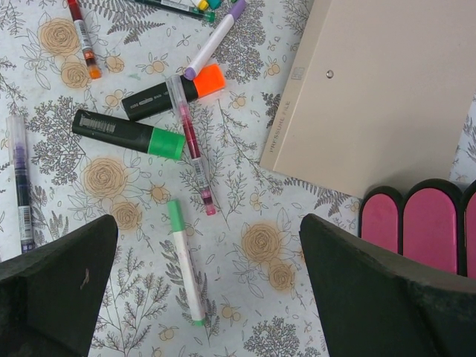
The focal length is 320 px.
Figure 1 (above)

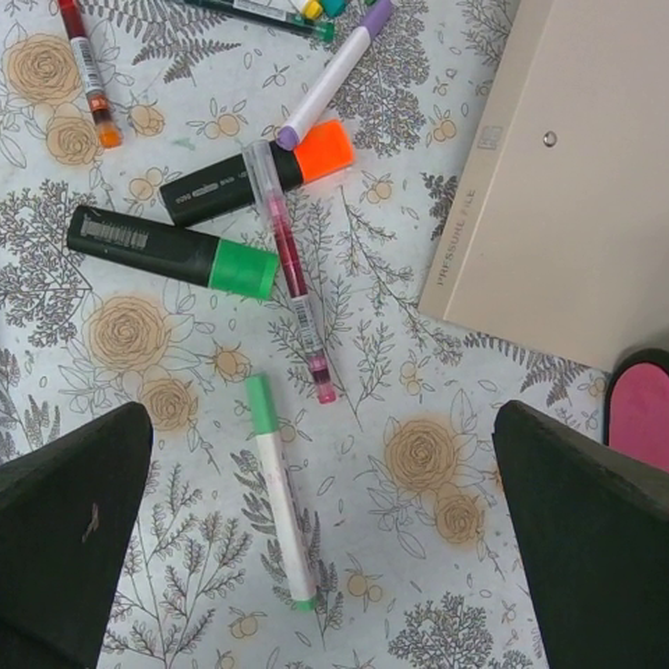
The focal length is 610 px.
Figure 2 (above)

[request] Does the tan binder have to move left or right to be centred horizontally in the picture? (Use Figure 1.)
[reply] Left.
